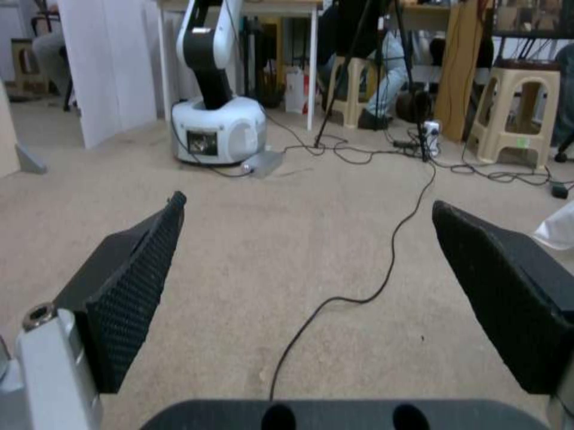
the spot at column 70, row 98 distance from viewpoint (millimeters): 2493
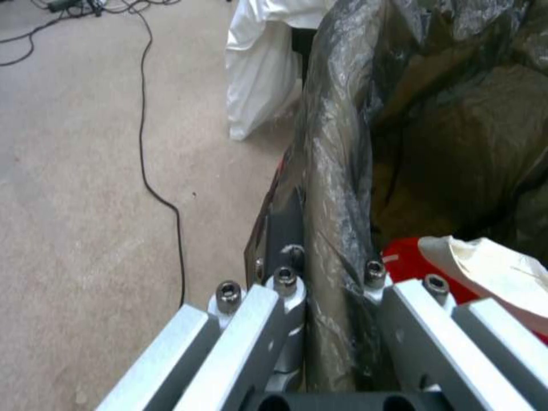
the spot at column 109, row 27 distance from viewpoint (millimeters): 1315
